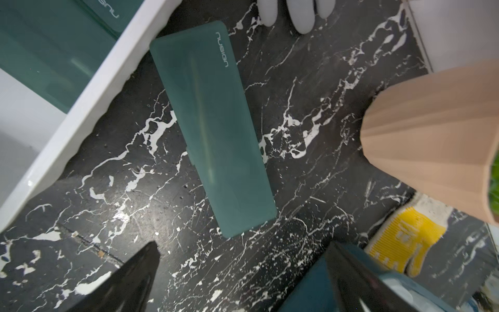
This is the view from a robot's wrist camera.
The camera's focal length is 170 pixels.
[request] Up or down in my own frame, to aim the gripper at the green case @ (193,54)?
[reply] up
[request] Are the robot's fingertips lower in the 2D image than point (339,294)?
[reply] no
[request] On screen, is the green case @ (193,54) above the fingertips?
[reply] yes
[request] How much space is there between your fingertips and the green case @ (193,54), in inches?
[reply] 5.7 in
